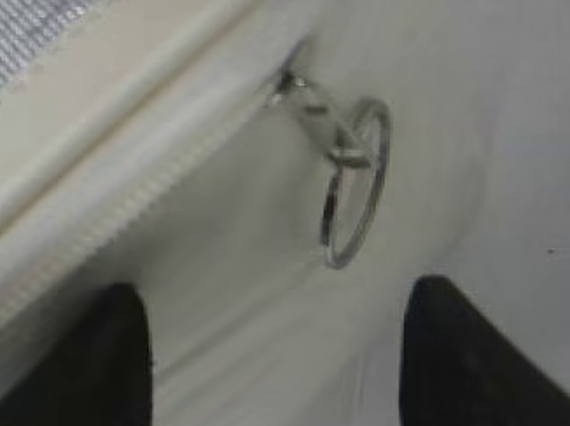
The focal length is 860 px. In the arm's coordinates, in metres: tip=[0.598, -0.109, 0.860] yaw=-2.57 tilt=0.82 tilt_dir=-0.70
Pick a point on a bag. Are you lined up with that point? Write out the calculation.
Bag: pixel (144, 58)
Going straight down, the gripper lands at: (369, 396)
Error right in the image ≈ -0.007 m
Error up in the image ≈ 0.030 m
Image right, in the arm's axes = (cos(yaw), sin(yaw)) = (cos(-2.57), sin(-2.57)) = (-0.841, -0.541)
Image up, in the arm's axes = (-sin(yaw), cos(yaw)) = (0.541, -0.841)
Move = error right × image right + error up × image up = -0.007 × (-0.841, -0.541) + 0.030 × (0.541, -0.841) = (0.022, -0.021) m
Target = tip + move = (0.598, -0.109) + (0.022, -0.021) = (0.620, -0.130) m
Distance to move = √(0.022² + (-0.021)²) = 0.030 m
Lined up (within 0.02 m)? 0.030 ≥ 0.02, so no
